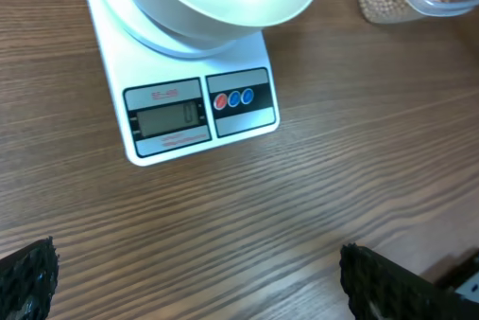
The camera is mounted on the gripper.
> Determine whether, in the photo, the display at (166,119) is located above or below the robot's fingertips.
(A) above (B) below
(A)
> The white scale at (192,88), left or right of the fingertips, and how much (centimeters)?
left by 1.2 cm
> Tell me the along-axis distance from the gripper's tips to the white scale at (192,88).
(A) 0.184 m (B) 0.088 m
(A)
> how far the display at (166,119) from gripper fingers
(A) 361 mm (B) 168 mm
(B)
